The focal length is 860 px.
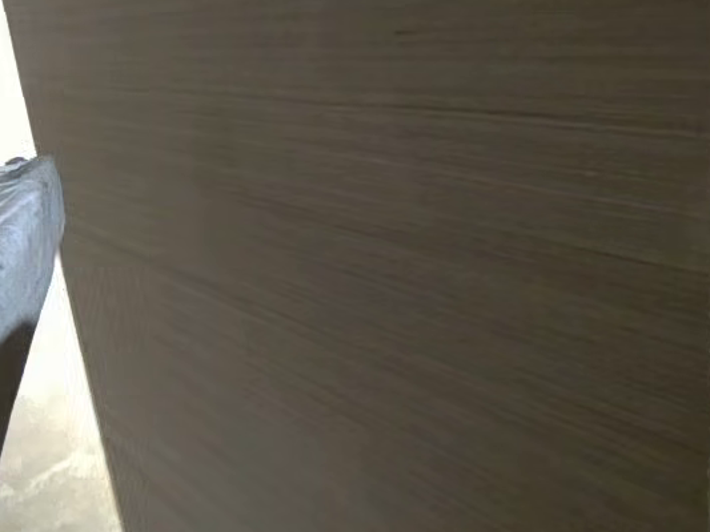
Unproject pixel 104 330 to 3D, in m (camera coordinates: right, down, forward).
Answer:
(-0.087, 0.022, 0.294)

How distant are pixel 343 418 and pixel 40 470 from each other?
0.442 meters

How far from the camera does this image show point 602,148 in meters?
0.119

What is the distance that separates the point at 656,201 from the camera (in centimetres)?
11.5

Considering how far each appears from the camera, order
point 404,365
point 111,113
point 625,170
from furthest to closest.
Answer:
point 111,113, point 404,365, point 625,170

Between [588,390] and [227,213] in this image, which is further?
[227,213]

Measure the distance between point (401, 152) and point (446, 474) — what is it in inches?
2.47

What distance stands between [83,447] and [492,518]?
48.1 centimetres

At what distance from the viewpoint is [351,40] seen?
0.497 feet

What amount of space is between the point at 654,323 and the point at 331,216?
7.1cm

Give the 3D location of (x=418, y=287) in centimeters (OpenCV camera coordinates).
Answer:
(1.1, 0.4, 15.7)

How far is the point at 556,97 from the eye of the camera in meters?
0.122

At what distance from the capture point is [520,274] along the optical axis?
138 millimetres

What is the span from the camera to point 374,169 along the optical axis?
0.157 metres

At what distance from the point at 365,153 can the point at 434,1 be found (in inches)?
1.30

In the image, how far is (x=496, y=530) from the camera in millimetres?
161

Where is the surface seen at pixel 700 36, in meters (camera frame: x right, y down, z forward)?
(0.041, -0.028, 0.105)

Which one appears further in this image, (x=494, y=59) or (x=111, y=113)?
(x=111, y=113)

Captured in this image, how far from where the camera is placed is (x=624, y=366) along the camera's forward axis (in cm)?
12.7

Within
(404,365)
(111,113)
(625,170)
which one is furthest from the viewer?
(111,113)

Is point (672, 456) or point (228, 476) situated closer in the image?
point (672, 456)

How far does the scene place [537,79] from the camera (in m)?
0.123

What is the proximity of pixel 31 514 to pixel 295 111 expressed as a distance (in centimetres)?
48.8
